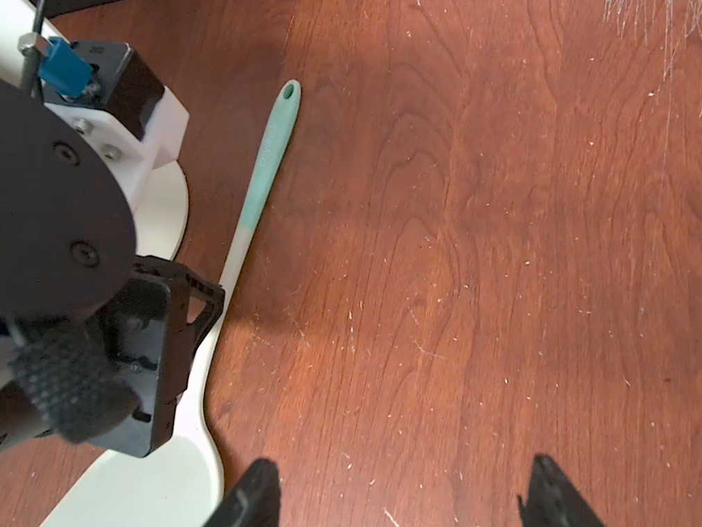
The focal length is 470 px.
Prompt: Work out how far the point at 541,277 is from the camera's viewpoint. Report lengths in cm.
Response: 25.5

Prompt: the depth at the point at 601,149? Report lengths in cm.
Response: 26.1

Prompt: Which is closer to the camera if you compare the point at 436,64 and the point at 473,503?
Response: point at 473,503

